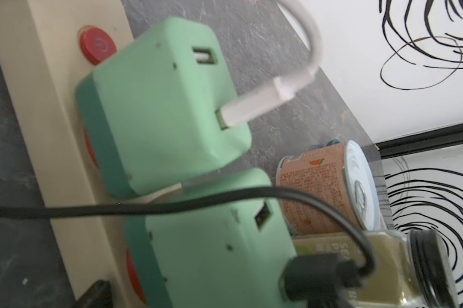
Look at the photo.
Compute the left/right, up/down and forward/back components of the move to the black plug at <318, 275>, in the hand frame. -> 27 mm to the right / 24 mm up / 14 mm back
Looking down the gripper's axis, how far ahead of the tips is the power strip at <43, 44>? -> 34 mm
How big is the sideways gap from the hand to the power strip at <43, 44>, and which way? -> 56 mm to the left
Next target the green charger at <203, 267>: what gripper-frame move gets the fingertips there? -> 2 mm to the left / 22 mm up / 10 mm back
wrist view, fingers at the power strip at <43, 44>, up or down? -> Up
